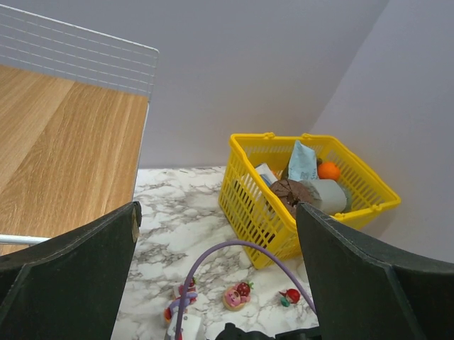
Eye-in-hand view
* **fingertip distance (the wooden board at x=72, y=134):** 216 mm
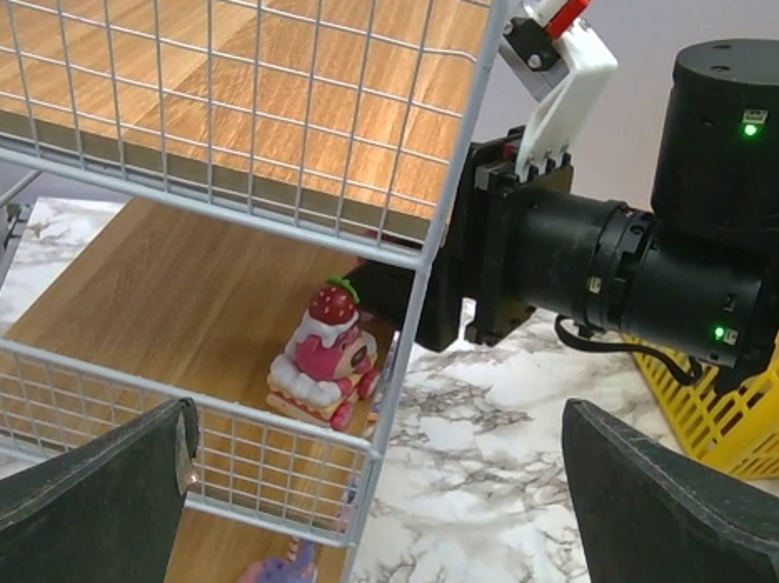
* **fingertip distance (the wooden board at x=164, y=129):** 104 mm
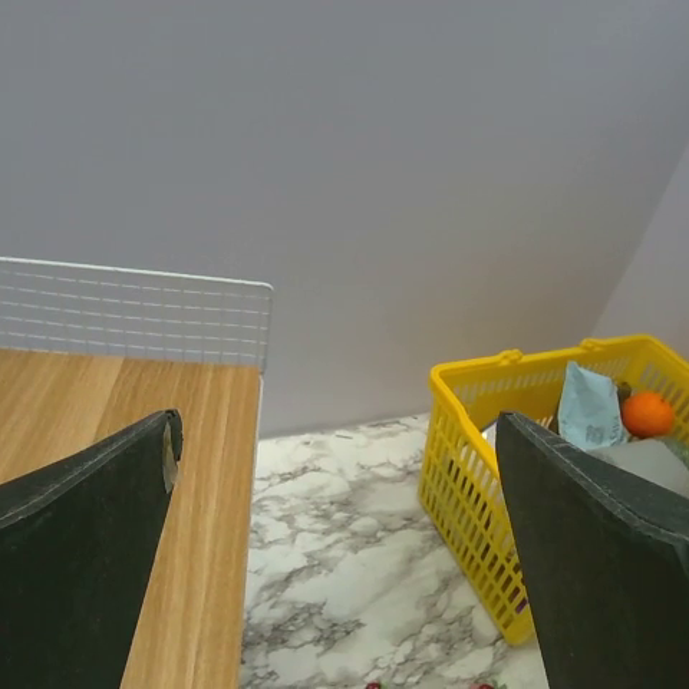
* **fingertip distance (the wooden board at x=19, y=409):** 277 mm
